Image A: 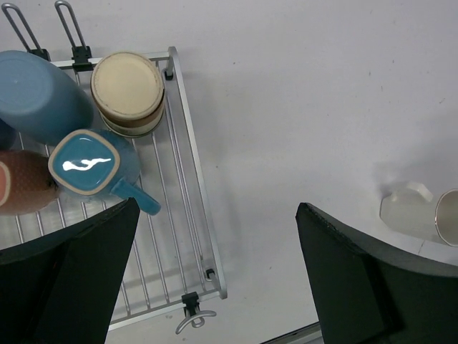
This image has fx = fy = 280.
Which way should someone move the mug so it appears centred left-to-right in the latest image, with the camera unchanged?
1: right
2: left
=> 1
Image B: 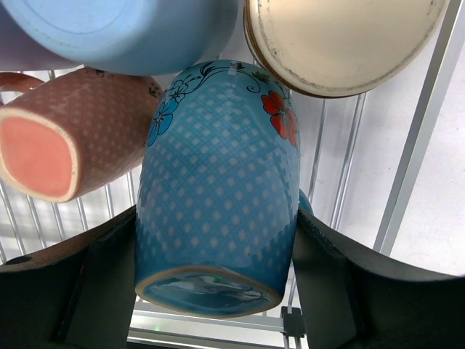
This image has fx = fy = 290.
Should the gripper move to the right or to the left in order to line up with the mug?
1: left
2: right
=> 1
